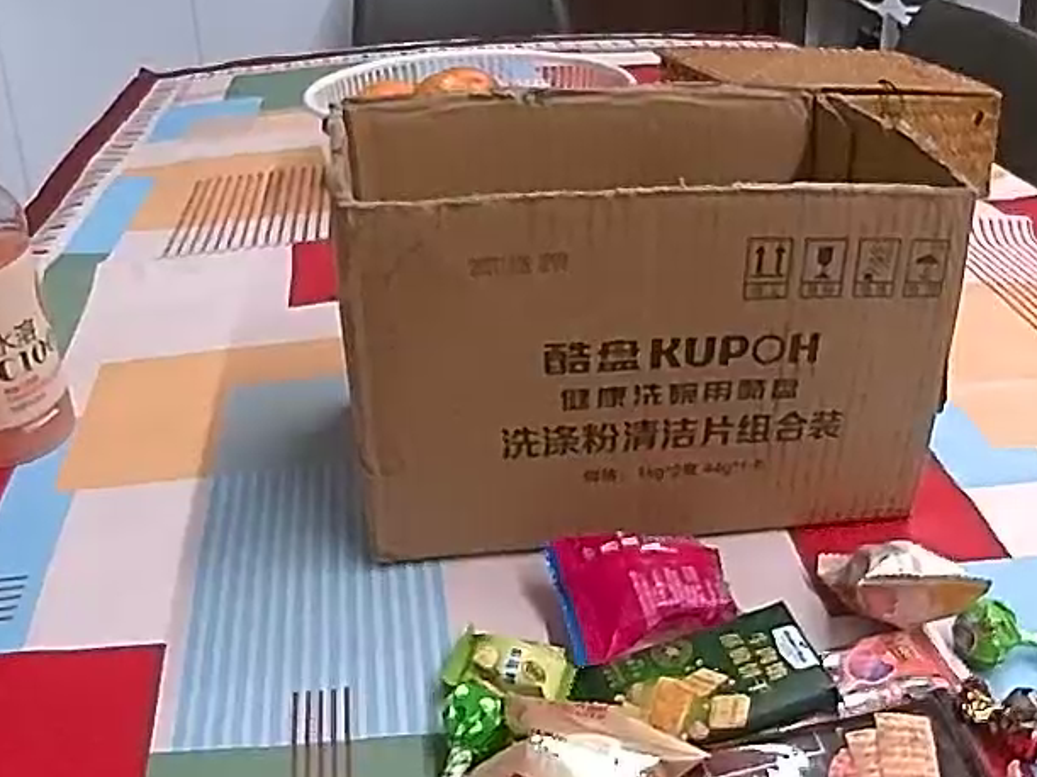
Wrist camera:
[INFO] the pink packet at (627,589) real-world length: 6.1cm
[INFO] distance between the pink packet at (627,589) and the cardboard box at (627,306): 9.9cm
